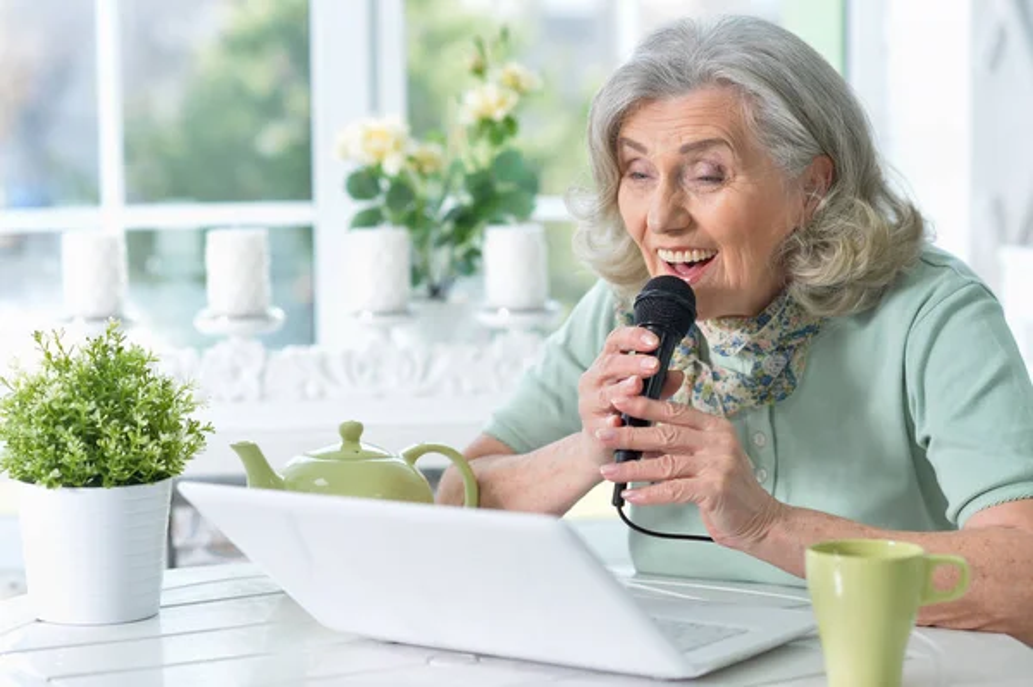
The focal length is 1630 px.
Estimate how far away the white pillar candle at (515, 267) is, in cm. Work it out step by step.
Edge pixels: (518, 223), (518, 312)
Real size ≈ 16.8 cm
Size in pixels = 312 - 223 = 89 px
Depth = focal length · real size / size in pixels = 1630 · 16.8 / 89 = 307.7 cm
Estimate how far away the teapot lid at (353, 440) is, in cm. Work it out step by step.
Edge pixels: (306, 454), (390, 454)
Real size ≈ 8.9 cm
Size in pixels = 390 - 306 = 84 px
Depth = focal length · real size / size in pixels = 1630 · 8.9 / 84 = 172.7 cm
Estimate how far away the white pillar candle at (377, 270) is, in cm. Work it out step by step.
Edge pixels: (378, 226), (378, 315)
Real size ≈ 17.0 cm
Size in pixels = 315 - 226 = 89 px
Depth = focal length · real size / size in pixels = 1630 · 17.0 / 89 = 311.3 cm
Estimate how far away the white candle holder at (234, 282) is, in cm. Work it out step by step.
Edge pixels: (239, 228), (239, 337)
Real size ≈ 20.0 cm
Size in pixels = 337 - 228 = 109 px
Depth = focal length · real size / size in pixels = 1630 · 20.0 / 109 = 299.1 cm
